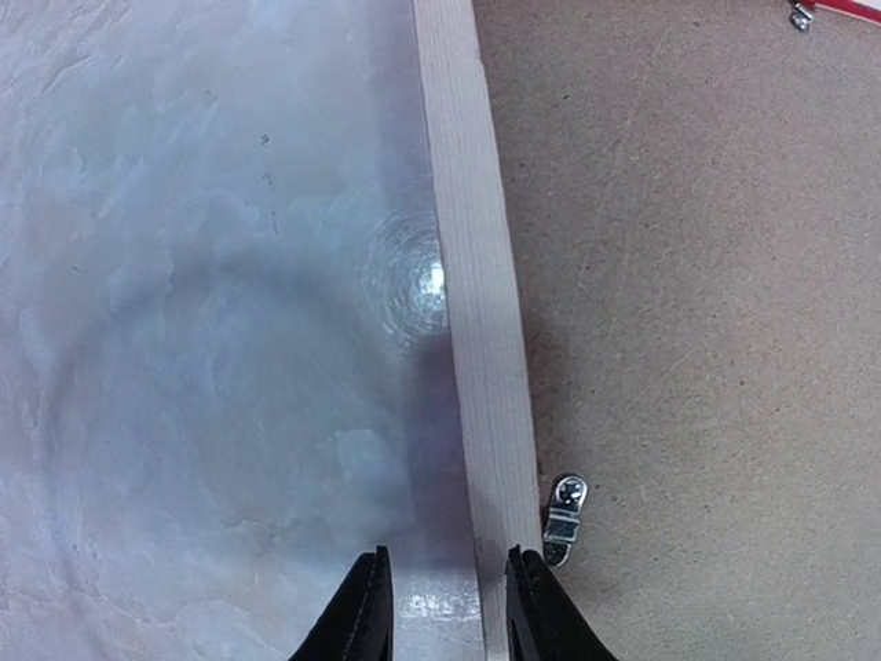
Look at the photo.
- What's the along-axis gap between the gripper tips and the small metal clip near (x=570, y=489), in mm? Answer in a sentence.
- Counting only the direction the gripper points, the small metal clip near (x=570, y=489) is ahead of the jaw tips by 22mm.
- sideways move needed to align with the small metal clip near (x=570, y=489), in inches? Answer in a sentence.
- Relative to the jaws, the side-to-side position of the small metal clip near (x=570, y=489) is 1.2in right.
